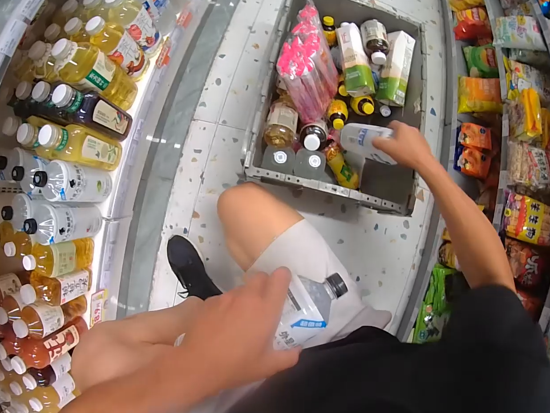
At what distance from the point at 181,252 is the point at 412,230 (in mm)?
804

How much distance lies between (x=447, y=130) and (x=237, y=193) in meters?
0.85

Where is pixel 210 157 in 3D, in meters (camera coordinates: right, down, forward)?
(-0.207, -0.158, 0.860)

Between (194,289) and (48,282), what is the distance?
0.42 meters

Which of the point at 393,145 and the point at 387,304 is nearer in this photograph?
the point at 393,145

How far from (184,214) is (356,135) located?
0.58m

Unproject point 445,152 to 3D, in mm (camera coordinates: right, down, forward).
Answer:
(644, -213, 878)

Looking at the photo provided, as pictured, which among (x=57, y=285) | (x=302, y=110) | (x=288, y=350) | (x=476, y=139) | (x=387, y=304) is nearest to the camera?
(x=288, y=350)

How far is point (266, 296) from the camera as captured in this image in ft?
0.93

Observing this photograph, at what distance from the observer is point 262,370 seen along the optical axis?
25.4 cm

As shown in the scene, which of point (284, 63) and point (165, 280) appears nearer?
point (284, 63)

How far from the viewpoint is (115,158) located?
560mm

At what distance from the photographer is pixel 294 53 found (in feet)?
1.63

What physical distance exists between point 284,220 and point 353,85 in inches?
16.62

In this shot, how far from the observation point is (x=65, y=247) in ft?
1.52

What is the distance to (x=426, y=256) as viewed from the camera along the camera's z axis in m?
0.88

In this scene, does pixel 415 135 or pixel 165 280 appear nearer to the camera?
pixel 415 135

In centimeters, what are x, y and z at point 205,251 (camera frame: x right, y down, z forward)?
(-22.8, 14.5, 86.5)

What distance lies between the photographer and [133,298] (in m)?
0.84

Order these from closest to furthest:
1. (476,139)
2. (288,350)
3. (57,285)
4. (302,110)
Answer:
(288,350)
(57,285)
(302,110)
(476,139)

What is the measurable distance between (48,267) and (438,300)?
42.97 inches

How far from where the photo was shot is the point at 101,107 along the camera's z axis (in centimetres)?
44.3

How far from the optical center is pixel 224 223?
612mm
